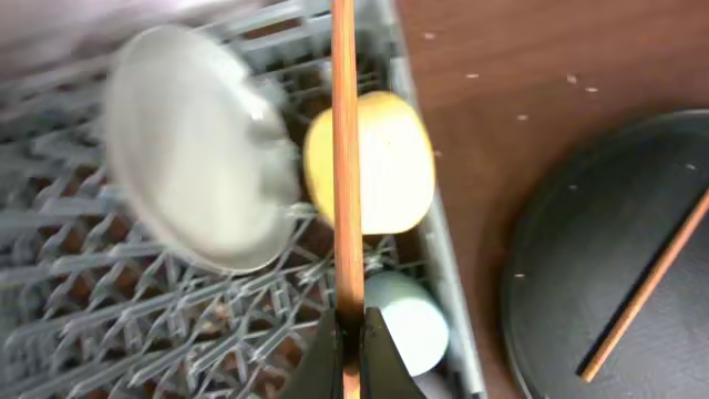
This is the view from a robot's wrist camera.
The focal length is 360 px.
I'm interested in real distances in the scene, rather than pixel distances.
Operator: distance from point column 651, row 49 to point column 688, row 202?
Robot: About 0.156m.
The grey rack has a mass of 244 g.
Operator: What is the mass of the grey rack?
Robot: The grey rack has a mass of 244 g.
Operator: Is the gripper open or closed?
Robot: Closed, around a stick
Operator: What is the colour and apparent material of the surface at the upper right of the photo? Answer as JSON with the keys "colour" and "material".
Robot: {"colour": "reddish brown", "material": "wood"}
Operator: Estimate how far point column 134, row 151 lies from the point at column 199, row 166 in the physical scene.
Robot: About 0.056m.
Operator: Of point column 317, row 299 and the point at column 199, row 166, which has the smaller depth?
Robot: The point at column 199, row 166.
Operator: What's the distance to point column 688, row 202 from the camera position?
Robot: About 0.341m.
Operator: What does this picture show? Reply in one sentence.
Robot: A gripper holds a thin orange-brown stick above a grey rack with white and yellow items in it, beside a dark round object with another stick on it.
